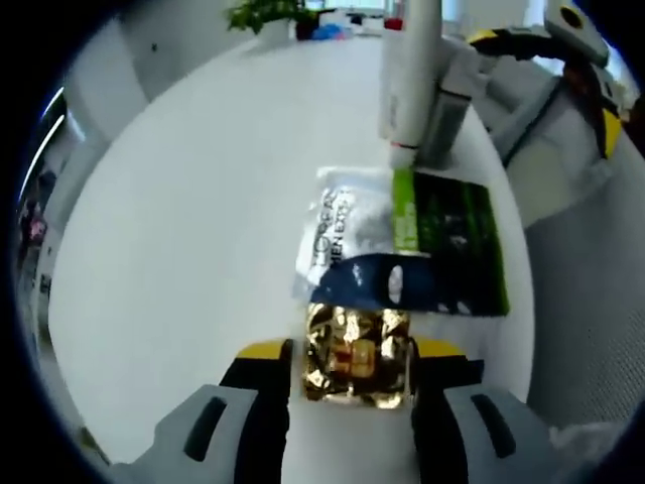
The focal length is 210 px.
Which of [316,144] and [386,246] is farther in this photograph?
[316,144]

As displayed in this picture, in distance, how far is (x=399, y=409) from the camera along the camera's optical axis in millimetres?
102

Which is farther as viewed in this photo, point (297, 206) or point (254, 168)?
point (254, 168)

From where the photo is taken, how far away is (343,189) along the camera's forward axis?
0.554 ft

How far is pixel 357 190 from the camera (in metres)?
0.168

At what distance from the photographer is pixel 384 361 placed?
0.381 feet

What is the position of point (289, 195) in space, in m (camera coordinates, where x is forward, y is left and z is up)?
(0.171, 0.046, 0.044)

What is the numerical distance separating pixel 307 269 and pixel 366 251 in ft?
0.135

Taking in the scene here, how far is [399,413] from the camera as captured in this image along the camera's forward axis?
10.1cm

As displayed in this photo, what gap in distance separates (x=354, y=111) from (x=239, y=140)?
5.71 inches

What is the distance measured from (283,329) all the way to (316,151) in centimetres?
16.0

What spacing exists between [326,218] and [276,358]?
0.105 meters

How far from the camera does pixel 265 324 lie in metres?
0.128

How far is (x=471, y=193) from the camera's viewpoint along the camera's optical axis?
16.5cm

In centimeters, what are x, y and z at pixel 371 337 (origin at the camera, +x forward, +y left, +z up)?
(12.3, -1.6, -5.4)

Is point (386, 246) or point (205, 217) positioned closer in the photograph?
point (386, 246)

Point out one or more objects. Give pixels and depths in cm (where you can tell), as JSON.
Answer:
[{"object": "clear-capped bottle", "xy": [448, 107]}, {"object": "grey mesh chair", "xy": [590, 282]}, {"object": "potted plant", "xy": [266, 15]}, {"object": "white round table", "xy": [172, 231], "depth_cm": 16.2}, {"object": "white tube", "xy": [408, 72], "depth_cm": 9.3}, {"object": "crinkled gold sachet", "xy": [358, 353], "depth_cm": 11.9}]

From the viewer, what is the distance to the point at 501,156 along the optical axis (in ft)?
0.636
